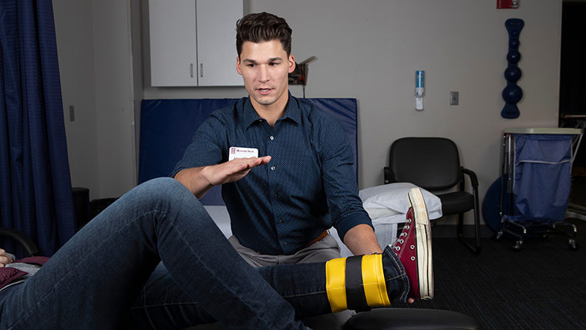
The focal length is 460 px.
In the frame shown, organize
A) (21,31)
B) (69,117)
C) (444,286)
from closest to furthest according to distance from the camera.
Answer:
1. (21,31)
2. (444,286)
3. (69,117)

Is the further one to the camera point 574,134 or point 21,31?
point 574,134

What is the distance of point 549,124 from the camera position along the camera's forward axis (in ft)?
13.2

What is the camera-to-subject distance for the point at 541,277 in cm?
300

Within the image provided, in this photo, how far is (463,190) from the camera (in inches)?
152

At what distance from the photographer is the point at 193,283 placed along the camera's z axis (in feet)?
3.84

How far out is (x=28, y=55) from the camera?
7.83ft

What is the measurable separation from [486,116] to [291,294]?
130 inches

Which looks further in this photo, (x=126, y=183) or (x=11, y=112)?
(x=126, y=183)

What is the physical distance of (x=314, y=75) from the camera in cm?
403

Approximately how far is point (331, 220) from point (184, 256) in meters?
0.72

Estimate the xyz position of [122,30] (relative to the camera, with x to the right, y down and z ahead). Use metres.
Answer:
(-1.42, -1.12, 3.82)

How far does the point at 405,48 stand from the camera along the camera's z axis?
3994 millimetres

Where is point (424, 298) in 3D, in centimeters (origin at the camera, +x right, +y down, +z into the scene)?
(38, 38, 132)

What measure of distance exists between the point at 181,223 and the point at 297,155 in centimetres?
70

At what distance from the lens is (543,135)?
140 inches

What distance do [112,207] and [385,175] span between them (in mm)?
2820

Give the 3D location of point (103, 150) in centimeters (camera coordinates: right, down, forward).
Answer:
(-162, -12, 393)

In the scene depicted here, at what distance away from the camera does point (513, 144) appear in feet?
12.2

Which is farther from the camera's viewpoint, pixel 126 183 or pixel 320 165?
pixel 126 183

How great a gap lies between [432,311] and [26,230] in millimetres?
2165

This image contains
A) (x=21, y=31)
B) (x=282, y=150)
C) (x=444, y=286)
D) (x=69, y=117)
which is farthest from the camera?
(x=69, y=117)

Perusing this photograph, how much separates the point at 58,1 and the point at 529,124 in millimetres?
3888
